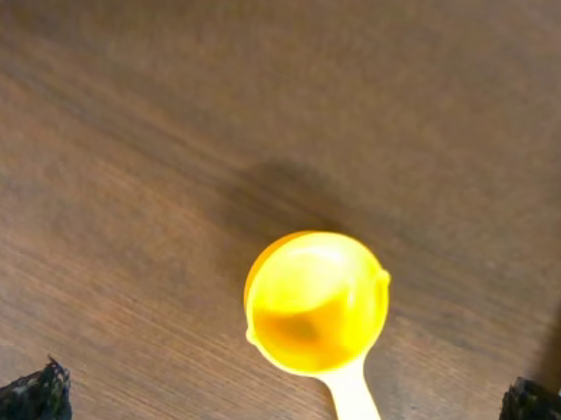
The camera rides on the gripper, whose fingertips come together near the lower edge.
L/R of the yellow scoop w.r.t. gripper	right
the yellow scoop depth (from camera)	9 inches
